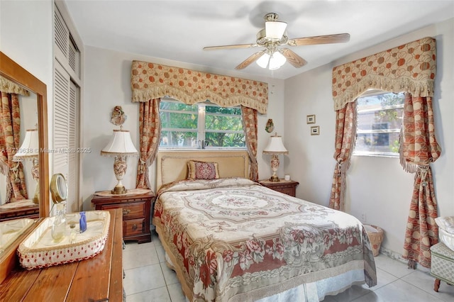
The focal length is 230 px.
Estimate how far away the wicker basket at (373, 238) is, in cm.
274.0
